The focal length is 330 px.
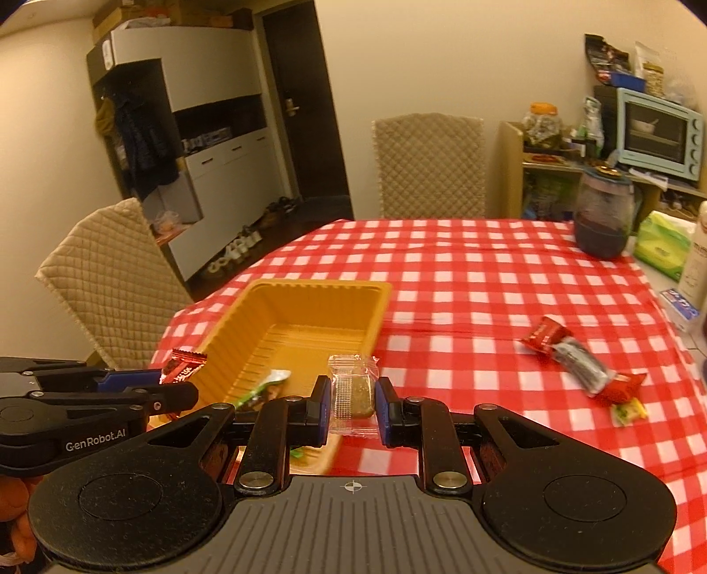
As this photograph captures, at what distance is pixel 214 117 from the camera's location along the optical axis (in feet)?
7.53

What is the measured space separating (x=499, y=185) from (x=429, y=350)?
1203mm

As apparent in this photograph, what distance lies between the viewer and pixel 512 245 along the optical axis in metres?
0.58

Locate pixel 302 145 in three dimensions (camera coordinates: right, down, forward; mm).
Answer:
(-513, -1623, 3076)

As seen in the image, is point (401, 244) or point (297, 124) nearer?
point (401, 244)

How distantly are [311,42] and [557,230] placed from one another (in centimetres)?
304.6

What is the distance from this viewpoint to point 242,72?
2.33 meters

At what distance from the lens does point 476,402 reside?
0.33 metres

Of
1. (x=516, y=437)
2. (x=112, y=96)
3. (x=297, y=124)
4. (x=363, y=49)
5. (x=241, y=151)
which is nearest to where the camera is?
(x=516, y=437)

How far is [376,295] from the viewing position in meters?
0.42

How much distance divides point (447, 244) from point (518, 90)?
1024 mm

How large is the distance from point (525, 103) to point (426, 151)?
523mm

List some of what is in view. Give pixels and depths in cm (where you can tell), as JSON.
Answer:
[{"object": "clear-wrapped brownish snack", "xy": [353, 392]}, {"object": "dark lidded jar", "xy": [603, 212], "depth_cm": 45.3}]

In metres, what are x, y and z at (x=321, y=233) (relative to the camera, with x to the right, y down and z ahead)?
(-0.070, -0.164, 0.749)

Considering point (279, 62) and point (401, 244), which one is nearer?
point (401, 244)

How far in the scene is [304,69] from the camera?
101.54 inches

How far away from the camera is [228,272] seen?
7.674 ft

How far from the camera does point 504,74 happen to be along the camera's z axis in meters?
1.02
